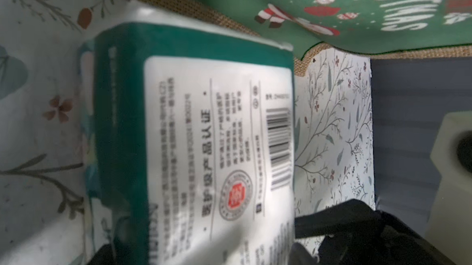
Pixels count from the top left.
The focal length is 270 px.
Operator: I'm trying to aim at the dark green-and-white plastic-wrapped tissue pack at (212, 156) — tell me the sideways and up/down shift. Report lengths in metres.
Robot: right 0.003 and up 0.034
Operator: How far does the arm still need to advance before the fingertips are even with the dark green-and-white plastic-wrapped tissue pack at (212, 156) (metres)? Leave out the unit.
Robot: 0.009
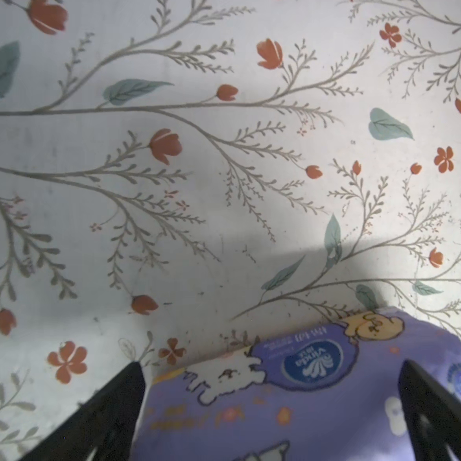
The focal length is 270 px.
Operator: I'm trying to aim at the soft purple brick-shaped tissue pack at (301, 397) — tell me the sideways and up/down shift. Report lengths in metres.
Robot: right 0.011 and down 0.008
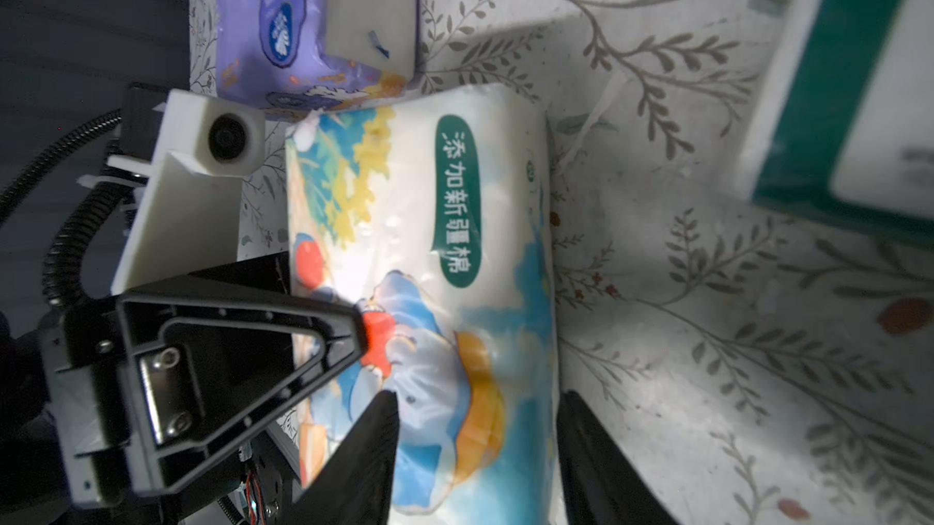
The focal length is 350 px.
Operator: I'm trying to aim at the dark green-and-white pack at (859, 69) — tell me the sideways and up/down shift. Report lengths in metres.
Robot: right 0.056 and up 0.083
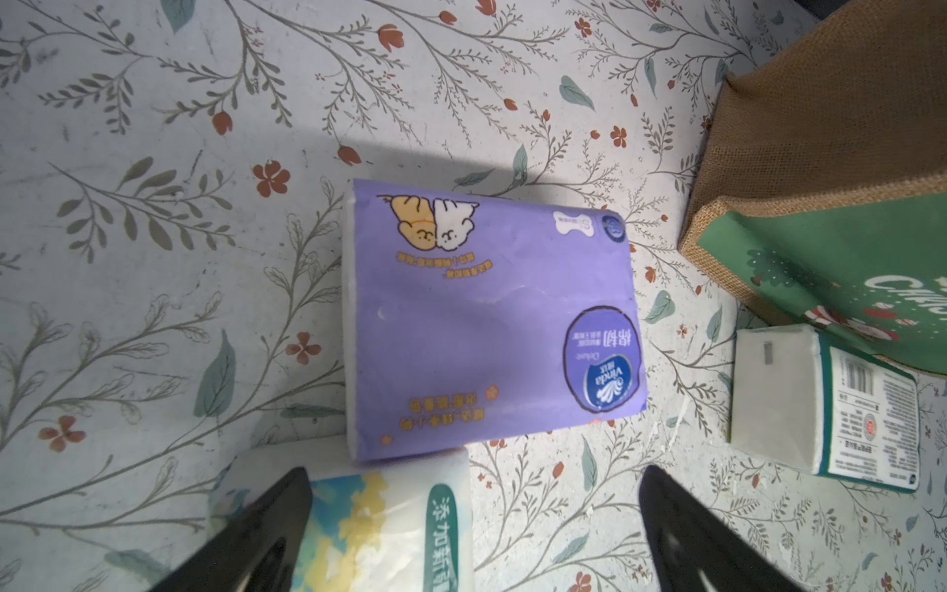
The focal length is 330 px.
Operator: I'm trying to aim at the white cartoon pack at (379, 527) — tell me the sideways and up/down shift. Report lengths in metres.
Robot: left 0.032 and down 0.027
